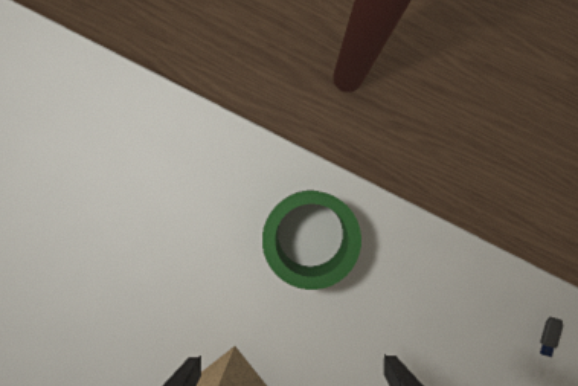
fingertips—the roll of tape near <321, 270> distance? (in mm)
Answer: roughly 227 mm
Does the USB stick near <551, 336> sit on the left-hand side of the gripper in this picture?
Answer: no
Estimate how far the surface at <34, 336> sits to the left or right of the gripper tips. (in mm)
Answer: 309 mm left
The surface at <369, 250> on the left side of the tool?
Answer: no
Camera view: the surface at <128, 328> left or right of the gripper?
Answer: left
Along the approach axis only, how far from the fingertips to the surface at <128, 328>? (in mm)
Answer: roughly 257 mm
